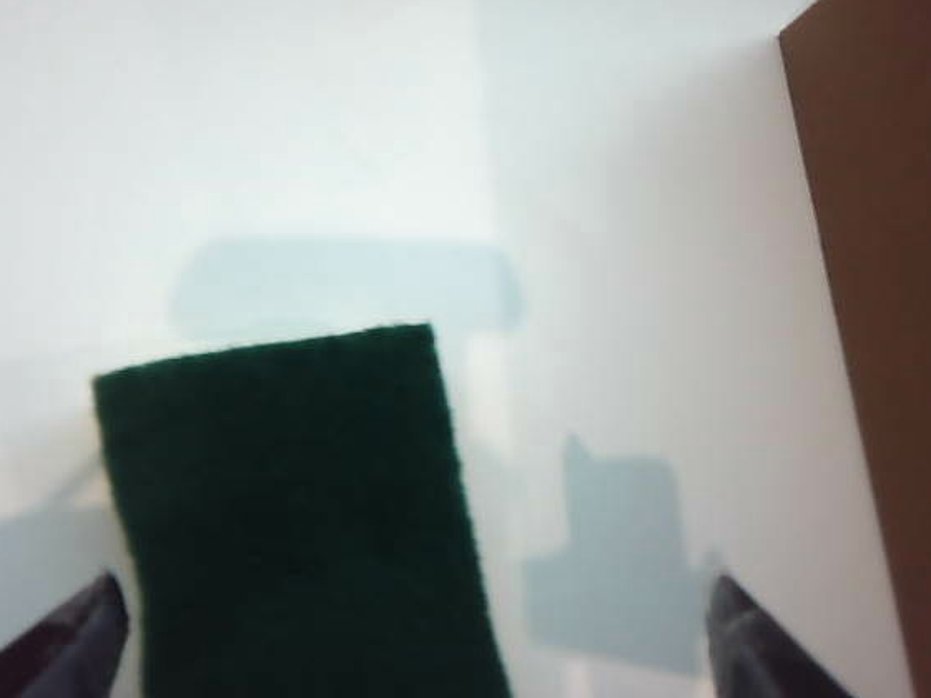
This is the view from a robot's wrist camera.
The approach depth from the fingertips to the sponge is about 0.048m.
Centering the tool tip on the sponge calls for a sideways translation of 0.031m left.
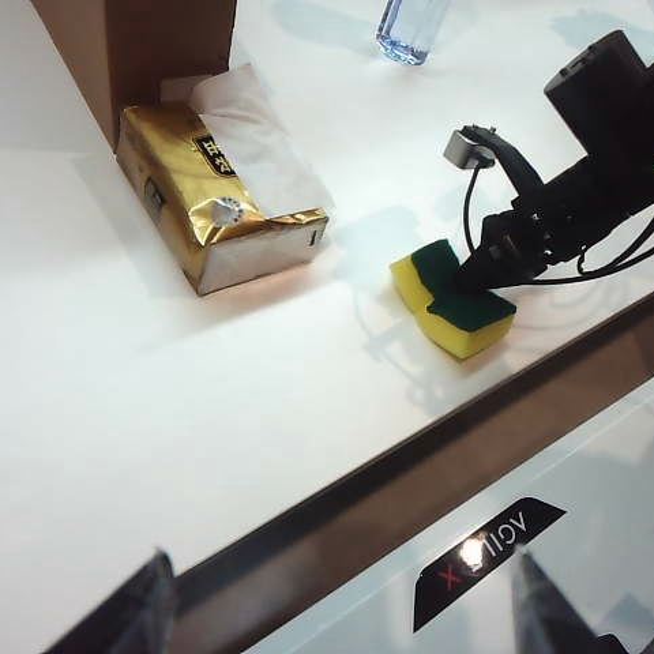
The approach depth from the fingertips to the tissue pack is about 0.330m.
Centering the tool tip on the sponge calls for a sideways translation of 0.055m right.
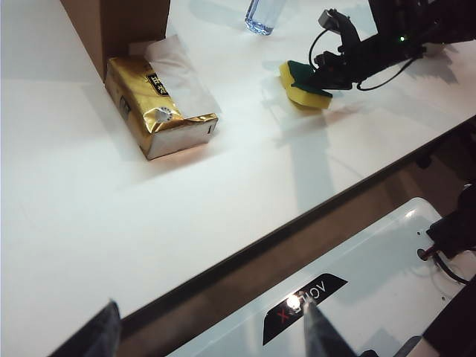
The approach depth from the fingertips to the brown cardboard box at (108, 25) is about 0.395m.
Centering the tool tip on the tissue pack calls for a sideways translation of 0.111m left.
